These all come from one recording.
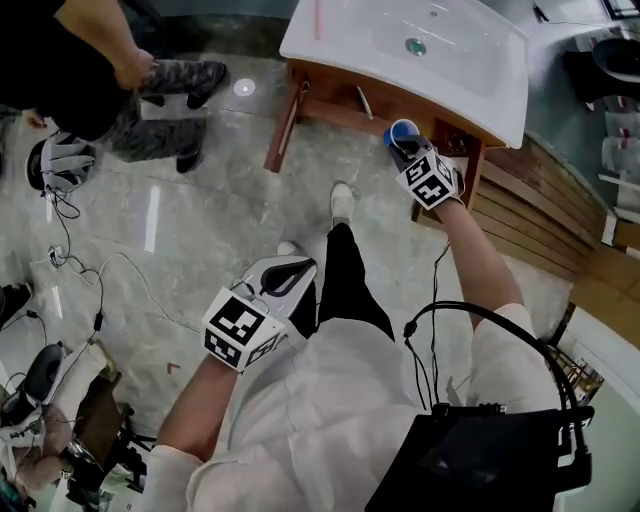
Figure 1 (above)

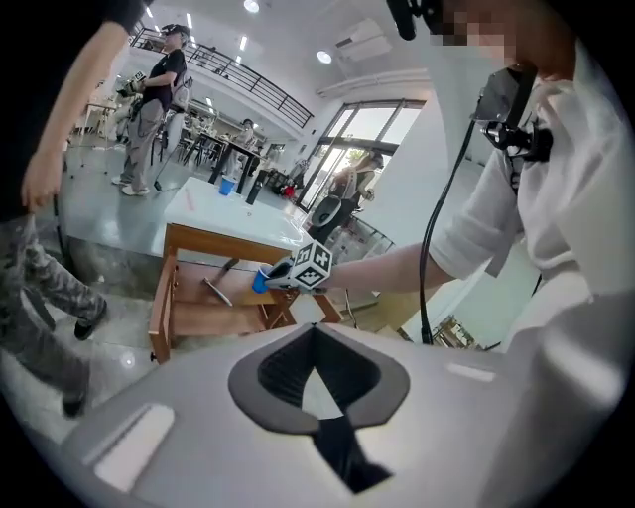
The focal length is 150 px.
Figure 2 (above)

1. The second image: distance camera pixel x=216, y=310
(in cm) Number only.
79.2
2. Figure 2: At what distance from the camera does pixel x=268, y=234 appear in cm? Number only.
50.7
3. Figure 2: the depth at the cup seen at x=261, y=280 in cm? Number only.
42.2
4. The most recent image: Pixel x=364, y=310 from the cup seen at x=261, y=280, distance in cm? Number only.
181.9
